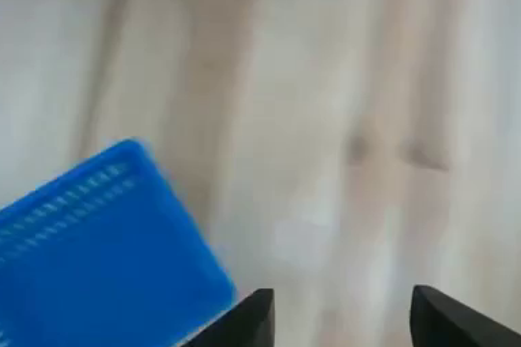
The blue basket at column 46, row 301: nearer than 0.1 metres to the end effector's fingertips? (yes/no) No
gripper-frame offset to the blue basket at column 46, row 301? Left by 0.179 metres, then down by 0.091 metres, then forward by 0.160 metres
